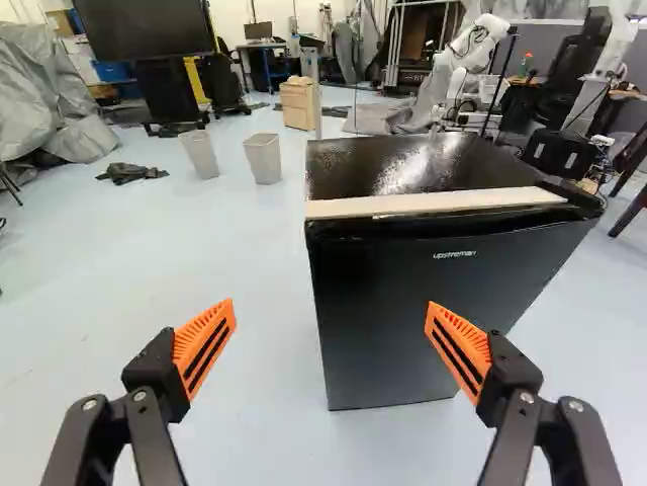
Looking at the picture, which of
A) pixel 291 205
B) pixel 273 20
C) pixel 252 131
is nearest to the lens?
pixel 291 205

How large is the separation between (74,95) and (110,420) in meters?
4.51

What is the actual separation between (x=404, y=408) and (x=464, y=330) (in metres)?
0.88

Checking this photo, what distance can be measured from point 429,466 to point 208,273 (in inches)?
52.20

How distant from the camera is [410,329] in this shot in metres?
0.54

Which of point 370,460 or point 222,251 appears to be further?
point 222,251

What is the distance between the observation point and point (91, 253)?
156.3cm

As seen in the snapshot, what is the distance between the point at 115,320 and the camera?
116.2 centimetres

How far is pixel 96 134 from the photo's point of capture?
3.16 m

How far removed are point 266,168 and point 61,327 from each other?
1.65 metres

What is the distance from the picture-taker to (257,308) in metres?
1.20

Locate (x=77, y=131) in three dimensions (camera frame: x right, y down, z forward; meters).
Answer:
(-3.158, -1.488, 2.850)

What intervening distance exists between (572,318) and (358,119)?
3510mm

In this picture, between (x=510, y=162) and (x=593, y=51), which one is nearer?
(x=510, y=162)

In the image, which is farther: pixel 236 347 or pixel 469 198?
pixel 236 347

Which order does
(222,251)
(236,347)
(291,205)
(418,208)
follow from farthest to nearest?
(291,205) > (222,251) > (236,347) > (418,208)

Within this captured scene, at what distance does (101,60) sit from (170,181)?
2.21m

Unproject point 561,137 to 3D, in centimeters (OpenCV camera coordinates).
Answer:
(125.6, -63.8, 131.0)

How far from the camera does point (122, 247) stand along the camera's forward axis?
160.2 centimetres

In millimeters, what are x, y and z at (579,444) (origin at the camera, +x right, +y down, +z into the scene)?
(88, 69, 83)

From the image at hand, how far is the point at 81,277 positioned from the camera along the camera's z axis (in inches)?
54.86

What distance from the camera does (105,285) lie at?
52.96 inches

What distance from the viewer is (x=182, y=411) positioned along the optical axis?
11.5cm
